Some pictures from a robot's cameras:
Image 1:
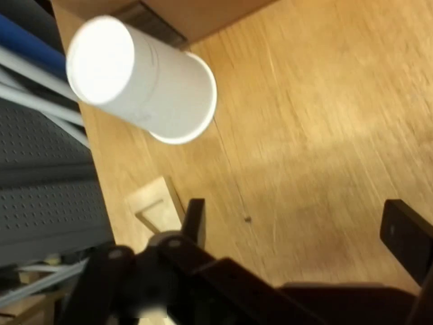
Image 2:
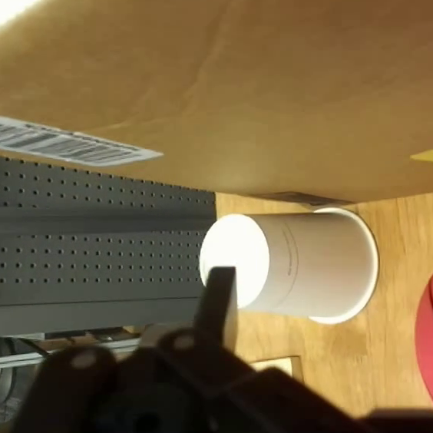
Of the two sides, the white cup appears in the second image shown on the right.
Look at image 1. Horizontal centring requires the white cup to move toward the right.
